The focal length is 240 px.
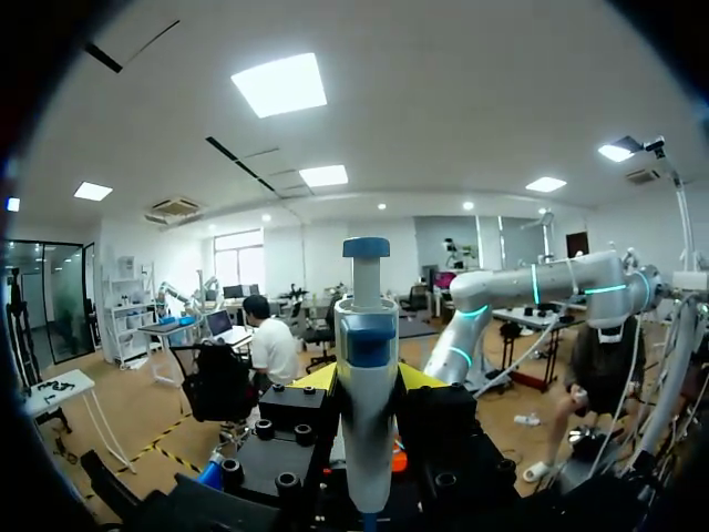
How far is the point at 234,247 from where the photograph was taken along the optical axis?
204.09 inches

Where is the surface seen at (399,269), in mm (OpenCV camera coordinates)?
(769, -171, 5351)

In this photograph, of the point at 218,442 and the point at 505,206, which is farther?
the point at 505,206

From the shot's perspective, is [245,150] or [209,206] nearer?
[245,150]

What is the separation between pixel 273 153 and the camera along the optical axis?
2.18m

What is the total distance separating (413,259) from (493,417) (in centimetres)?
416.9

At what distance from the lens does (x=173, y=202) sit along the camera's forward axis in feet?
8.68

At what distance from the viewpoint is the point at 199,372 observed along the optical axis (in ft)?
3.69

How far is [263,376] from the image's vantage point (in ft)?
5.33

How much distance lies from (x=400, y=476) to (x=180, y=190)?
3.77 m

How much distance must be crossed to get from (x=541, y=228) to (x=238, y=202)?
7559mm

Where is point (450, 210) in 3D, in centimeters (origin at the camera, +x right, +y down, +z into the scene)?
(188.6, -150.2, 487.0)

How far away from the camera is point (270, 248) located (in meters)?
5.18

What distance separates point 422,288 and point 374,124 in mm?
3653

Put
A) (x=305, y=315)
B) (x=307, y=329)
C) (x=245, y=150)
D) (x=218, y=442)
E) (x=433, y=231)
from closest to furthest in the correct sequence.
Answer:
(x=218, y=442) < (x=245, y=150) < (x=307, y=329) < (x=305, y=315) < (x=433, y=231)

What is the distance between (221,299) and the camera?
285.4 centimetres

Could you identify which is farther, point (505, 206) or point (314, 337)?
point (505, 206)

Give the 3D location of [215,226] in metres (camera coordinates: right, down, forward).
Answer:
(-3.291, -1.112, 4.317)

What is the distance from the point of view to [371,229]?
532.5cm

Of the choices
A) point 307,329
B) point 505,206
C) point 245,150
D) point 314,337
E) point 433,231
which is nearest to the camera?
point 245,150

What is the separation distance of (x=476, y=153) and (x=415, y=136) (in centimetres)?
88.9

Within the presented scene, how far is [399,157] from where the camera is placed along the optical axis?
8.580 ft

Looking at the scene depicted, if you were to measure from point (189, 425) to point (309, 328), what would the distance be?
2.19m
